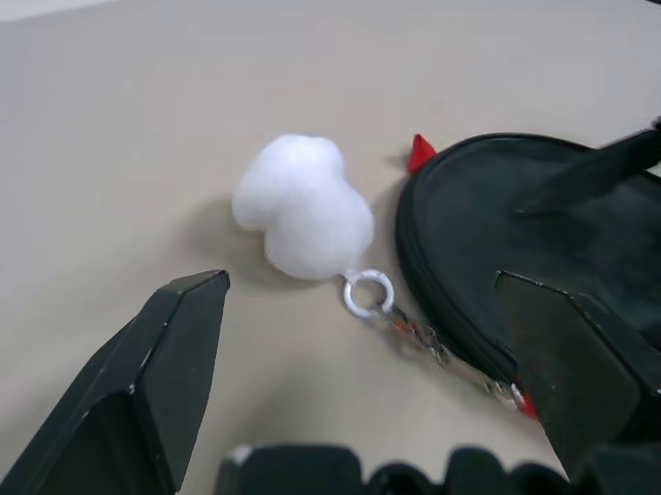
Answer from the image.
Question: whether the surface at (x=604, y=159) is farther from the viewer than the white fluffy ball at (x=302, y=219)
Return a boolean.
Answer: True

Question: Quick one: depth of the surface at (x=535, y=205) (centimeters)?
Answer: 21.9cm.

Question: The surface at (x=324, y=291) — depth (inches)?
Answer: 7.5in.

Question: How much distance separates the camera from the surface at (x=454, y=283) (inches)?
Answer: 6.7in.

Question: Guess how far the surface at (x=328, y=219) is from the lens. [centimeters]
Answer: 16.2cm.

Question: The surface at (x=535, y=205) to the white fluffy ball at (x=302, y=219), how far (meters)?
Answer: 0.136m.

